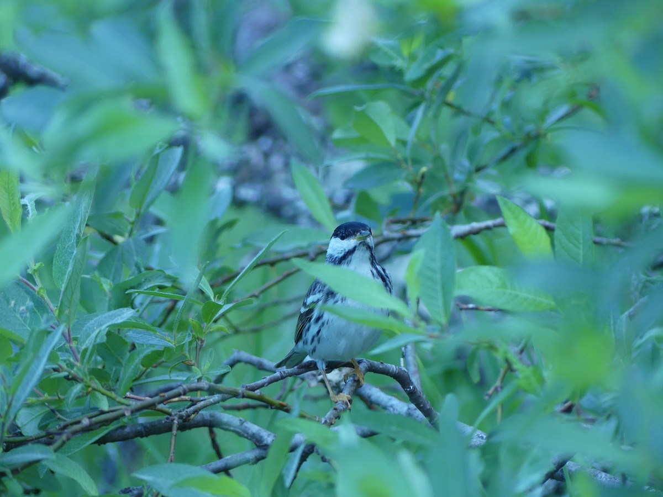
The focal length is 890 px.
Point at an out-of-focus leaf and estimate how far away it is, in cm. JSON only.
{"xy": [103, 130], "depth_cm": 29.4}
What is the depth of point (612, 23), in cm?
30.8
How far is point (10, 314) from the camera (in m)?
0.40
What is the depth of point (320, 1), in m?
0.34
